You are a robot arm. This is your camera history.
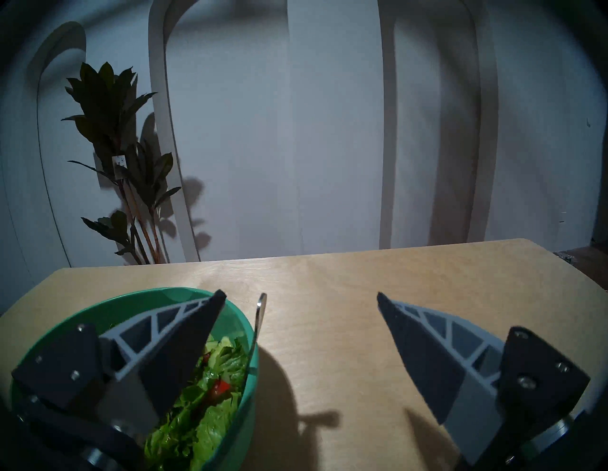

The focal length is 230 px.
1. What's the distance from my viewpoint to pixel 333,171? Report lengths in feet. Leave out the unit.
4.4
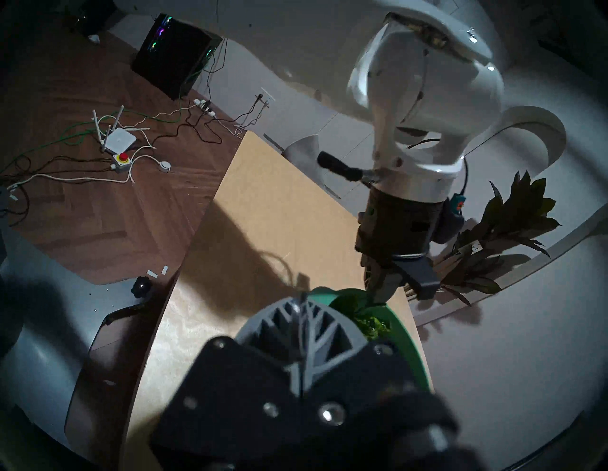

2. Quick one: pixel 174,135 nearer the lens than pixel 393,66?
No
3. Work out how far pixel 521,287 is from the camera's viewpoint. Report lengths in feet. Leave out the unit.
4.0
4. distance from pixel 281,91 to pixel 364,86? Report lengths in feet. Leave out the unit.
7.3
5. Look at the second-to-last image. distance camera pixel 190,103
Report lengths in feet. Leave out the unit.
4.4
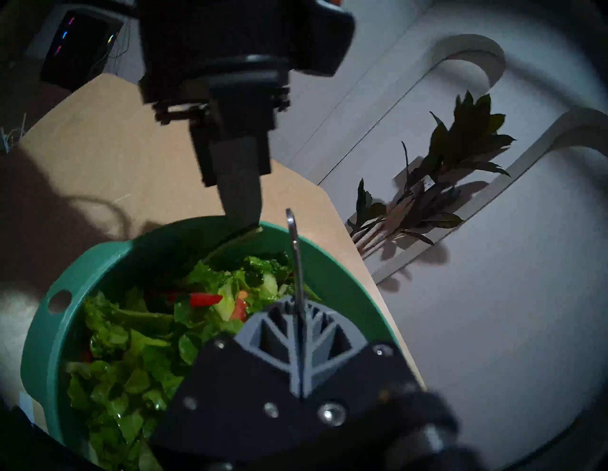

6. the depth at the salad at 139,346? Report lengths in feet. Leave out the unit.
0.3
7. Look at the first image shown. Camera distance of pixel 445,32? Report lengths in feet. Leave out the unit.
4.0
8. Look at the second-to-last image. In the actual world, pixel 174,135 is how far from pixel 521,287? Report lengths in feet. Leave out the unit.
8.1
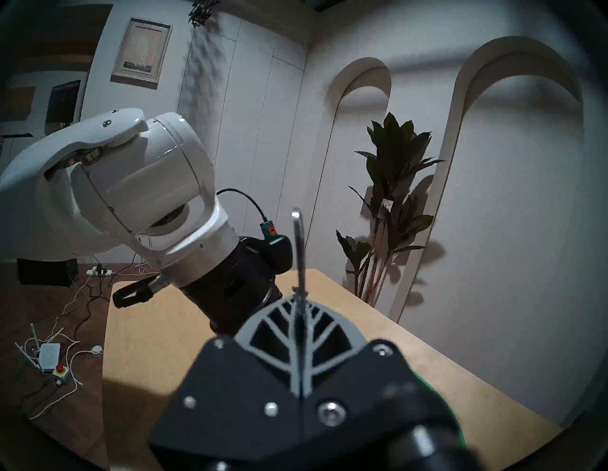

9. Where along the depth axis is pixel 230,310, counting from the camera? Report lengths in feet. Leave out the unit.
0.7
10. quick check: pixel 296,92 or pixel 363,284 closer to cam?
pixel 363,284
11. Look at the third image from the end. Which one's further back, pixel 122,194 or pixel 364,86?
pixel 122,194
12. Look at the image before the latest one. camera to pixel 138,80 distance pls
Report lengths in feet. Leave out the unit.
5.4
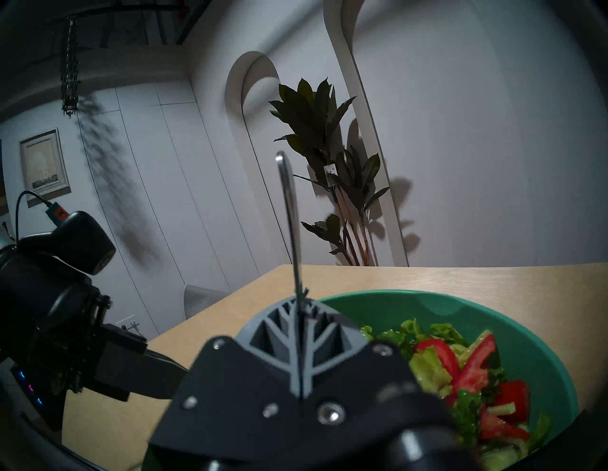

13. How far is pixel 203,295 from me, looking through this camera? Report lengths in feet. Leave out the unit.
7.2
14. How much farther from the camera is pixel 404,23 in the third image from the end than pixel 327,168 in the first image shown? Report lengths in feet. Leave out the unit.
1.6
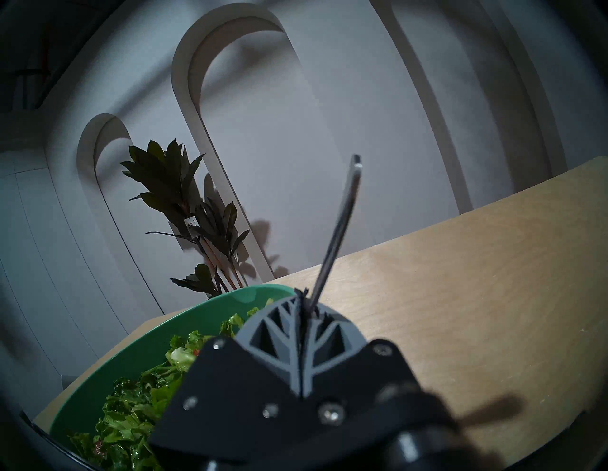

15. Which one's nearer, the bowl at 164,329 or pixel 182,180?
bowl at 164,329
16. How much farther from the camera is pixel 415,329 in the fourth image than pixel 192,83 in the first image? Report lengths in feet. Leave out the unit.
1.0
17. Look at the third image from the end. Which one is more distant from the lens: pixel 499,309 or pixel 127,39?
pixel 127,39
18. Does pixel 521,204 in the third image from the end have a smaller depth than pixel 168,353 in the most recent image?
No
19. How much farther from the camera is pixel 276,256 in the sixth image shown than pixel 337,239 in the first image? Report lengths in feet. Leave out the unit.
0.8
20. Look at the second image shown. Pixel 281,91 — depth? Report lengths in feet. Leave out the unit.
6.7
